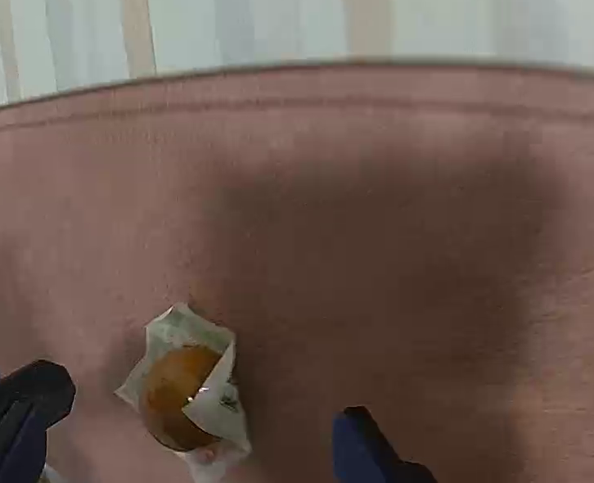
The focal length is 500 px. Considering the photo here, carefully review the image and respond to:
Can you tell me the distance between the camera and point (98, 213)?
0.620 ft

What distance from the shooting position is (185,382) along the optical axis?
6.76 inches

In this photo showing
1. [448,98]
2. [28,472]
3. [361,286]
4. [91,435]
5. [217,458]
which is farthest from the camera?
[91,435]

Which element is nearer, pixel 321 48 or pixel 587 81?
pixel 587 81

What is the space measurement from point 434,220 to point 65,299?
17.1cm

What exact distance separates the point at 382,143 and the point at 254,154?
40 millimetres

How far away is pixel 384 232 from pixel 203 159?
0.062 metres

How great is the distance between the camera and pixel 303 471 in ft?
0.576

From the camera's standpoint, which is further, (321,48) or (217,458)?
(217,458)

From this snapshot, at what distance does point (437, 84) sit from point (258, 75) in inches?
2.04

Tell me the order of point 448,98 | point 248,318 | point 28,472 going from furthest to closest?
point 248,318 > point 448,98 > point 28,472

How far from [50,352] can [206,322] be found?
4.61 inches

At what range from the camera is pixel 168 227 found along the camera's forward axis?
0.174 meters

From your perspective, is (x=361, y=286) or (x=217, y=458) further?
(x=217, y=458)

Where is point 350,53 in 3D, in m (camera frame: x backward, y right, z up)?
(-0.127, 0.016, 0.049)

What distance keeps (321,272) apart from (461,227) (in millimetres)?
45

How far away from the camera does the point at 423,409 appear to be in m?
0.145

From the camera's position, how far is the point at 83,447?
9.84 inches

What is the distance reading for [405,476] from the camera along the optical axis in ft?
0.282

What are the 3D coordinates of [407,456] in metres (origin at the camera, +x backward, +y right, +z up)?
(-0.152, 0.039, -0.068)

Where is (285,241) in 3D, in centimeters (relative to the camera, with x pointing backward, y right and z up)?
(-15.3, -0.4, 0.0)

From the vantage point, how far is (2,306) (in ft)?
0.822

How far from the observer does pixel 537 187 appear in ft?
0.376
